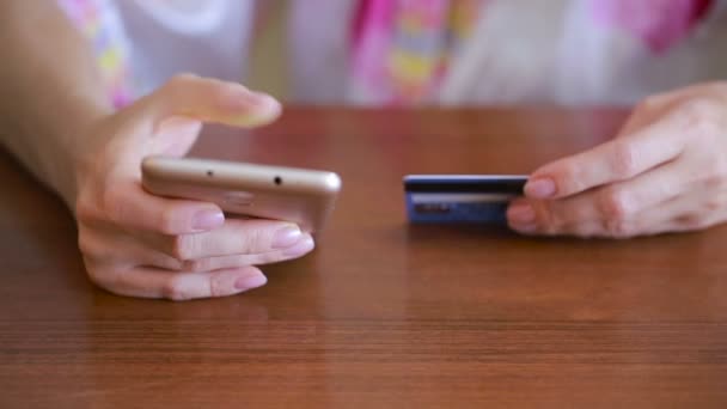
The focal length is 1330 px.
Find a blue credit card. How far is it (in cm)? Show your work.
Location: (460, 197)
Edge pixels: (407, 200), (521, 194)
Size in pixels = sqrt((521 - 407)**2 + (200 - 194)**2) = 114 px
Actual size ~ 4.9 cm
Depth = focal length * actual size / size in pixels = 1330 * 4.9 / 114 = 57.2 cm
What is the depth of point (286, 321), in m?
0.51
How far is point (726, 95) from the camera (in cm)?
61.1
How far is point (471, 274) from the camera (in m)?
0.54
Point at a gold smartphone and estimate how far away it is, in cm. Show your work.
Location: (246, 188)
Edge pixels: (141, 171), (335, 202)
Size in pixels = sqrt((335 - 141)**2 + (202 - 171)**2) = 196 px
Actual size ~ 7.0 cm
Depth = focal length * actual size / size in pixels = 1330 * 7.0 / 196 = 47.5 cm
